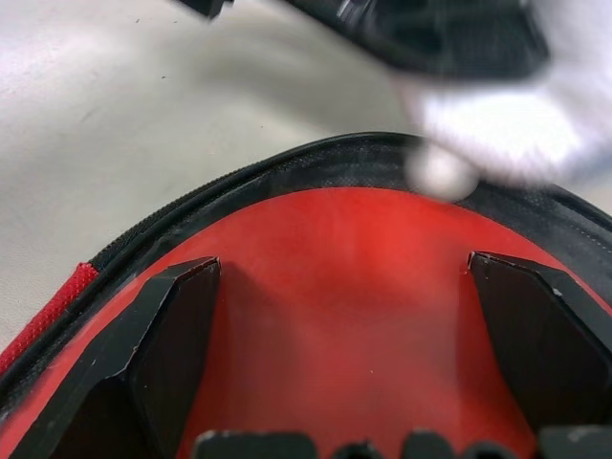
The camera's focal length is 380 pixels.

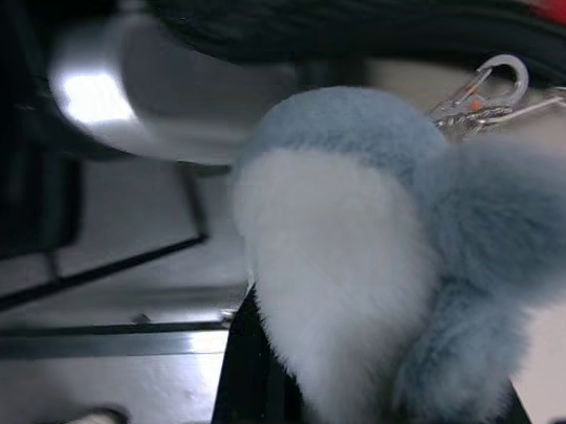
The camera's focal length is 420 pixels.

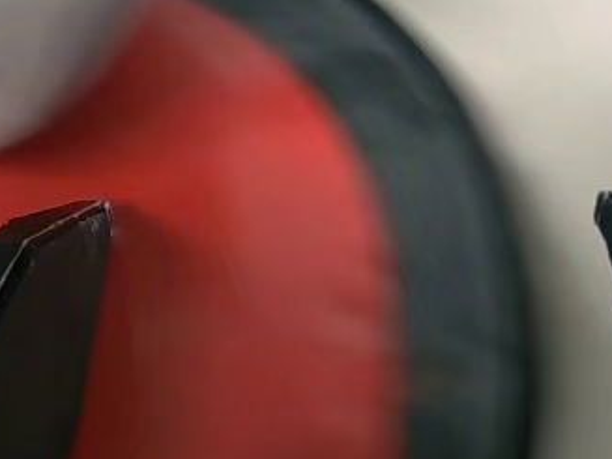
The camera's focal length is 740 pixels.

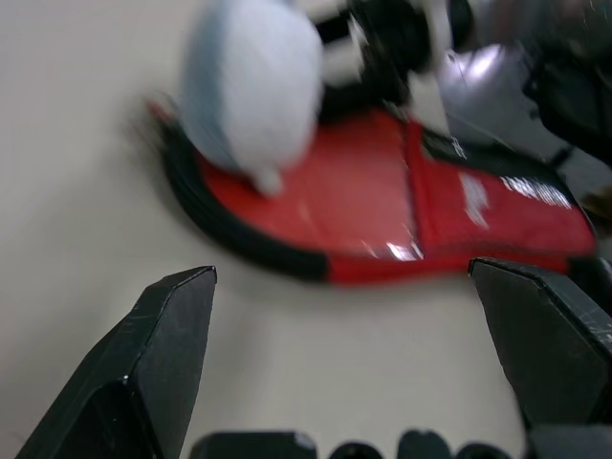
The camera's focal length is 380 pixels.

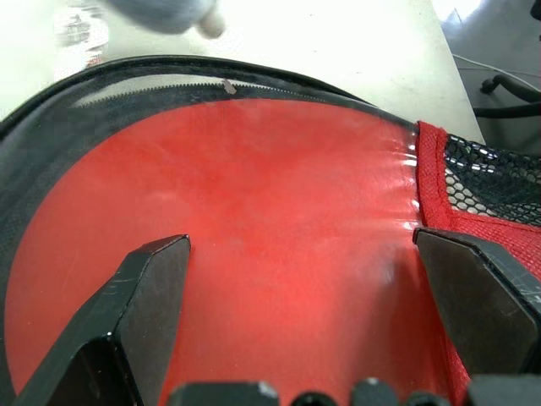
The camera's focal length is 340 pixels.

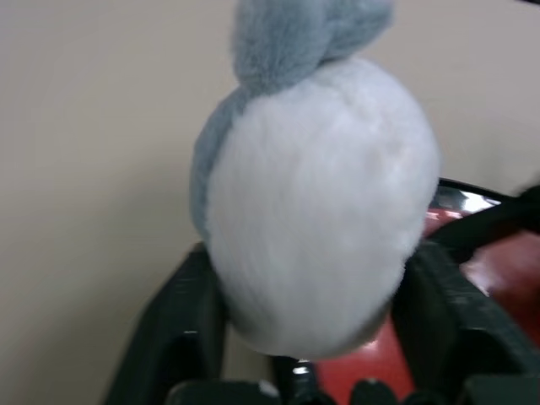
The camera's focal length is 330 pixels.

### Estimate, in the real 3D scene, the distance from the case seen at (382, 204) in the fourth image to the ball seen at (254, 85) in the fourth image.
10.3 cm

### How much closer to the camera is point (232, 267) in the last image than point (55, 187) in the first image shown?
6.5 cm

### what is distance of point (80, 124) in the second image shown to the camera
22.0 cm

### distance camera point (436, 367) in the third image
10.1 cm

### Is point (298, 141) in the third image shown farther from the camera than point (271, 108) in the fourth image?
No

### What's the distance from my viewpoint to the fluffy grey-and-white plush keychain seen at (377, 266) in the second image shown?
5.8 cm

